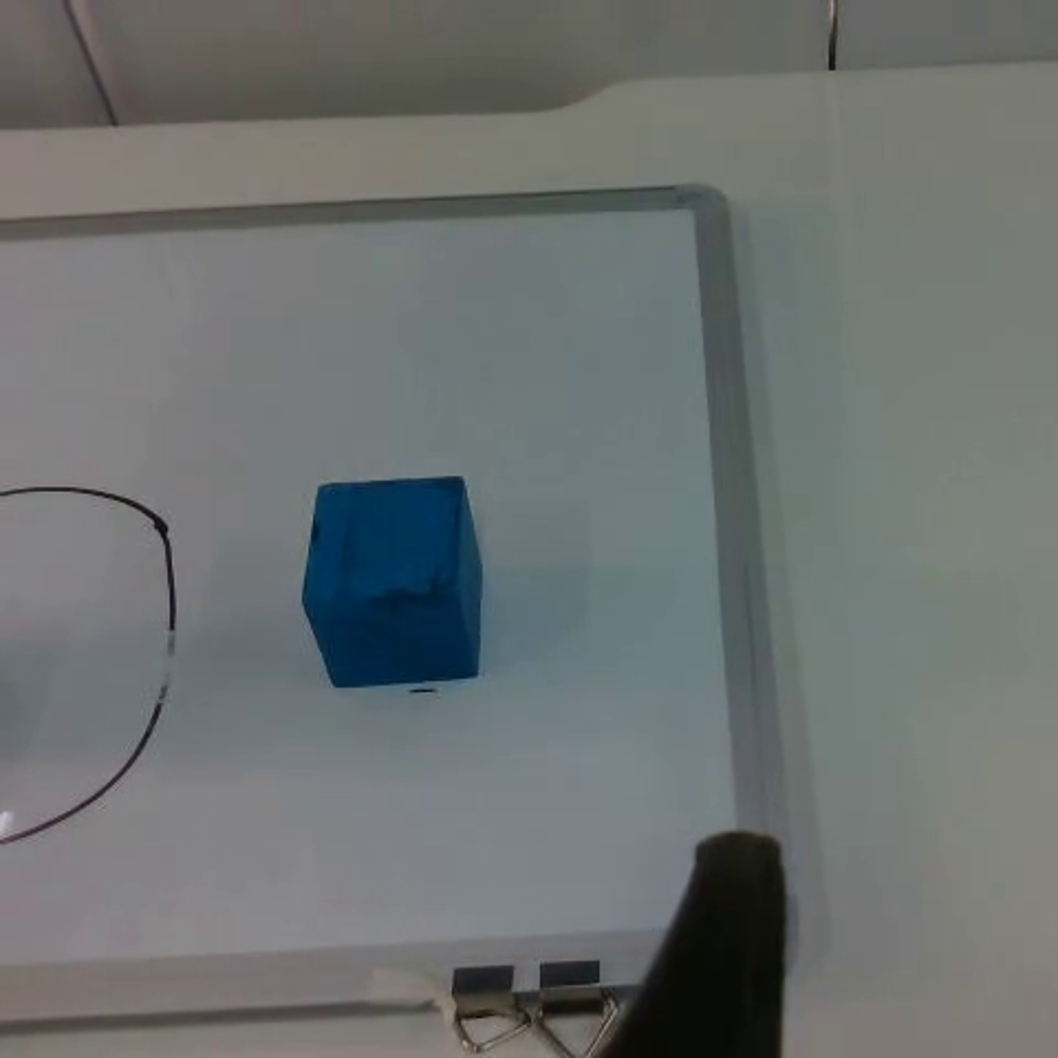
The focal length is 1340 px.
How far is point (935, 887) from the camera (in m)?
0.406
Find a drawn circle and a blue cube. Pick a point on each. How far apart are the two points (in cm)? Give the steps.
Drawn circle: pixel (84, 583), depth ≈ 48.9 cm
Blue cube: pixel (393, 574), depth ≈ 42.0 cm
Difference across the image ≈ 12.6 cm
Depth difference = 48.9 − 42.0 = 6.9 cm
Distance = √(difference across the image² + depth difference²) = √(12.6² + 6.9²) = 14.4 cm
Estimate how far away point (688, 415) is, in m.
0.537
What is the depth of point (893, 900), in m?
0.403
